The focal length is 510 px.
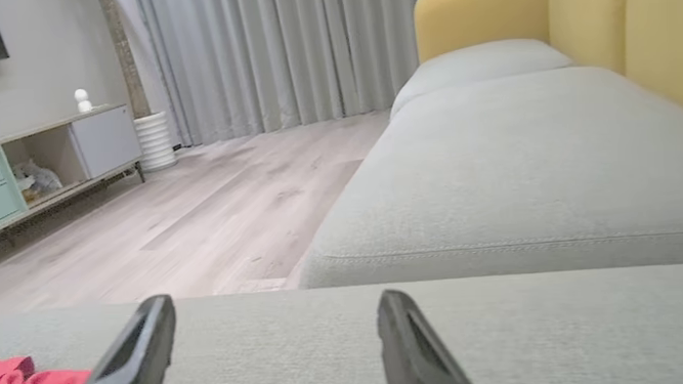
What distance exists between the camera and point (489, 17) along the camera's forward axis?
2627 millimetres

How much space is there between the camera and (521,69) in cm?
166.7

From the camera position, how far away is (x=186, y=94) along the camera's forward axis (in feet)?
13.040

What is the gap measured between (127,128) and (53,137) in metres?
0.463

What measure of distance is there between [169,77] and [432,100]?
3103 millimetres

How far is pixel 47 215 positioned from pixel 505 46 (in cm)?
251.0

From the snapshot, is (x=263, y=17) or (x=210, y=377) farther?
(x=263, y=17)

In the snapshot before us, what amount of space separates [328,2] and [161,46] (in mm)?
1320

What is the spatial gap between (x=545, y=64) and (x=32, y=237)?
2344mm

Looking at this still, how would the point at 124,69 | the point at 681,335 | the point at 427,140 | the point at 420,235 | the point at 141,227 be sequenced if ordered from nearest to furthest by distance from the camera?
1. the point at 681,335
2. the point at 420,235
3. the point at 427,140
4. the point at 141,227
5. the point at 124,69

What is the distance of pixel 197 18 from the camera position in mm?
3795

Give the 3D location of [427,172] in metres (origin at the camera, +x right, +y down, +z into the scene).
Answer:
(0.118, -0.025, 0.744)

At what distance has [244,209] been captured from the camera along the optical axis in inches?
81.66

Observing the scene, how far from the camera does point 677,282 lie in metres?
0.363

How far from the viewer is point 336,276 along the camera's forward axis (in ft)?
1.984

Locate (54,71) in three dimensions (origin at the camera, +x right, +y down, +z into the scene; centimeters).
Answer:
(-168.5, -72.2, 289.5)

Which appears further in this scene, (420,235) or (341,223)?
(341,223)

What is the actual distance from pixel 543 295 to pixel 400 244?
0.240 meters

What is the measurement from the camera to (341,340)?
1.123 ft

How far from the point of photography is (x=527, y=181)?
0.640 m

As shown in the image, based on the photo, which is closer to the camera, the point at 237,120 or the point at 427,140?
the point at 427,140

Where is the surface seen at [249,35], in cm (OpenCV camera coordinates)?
(-66.9, -111.1, 375.6)

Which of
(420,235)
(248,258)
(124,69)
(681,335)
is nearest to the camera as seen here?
(681,335)
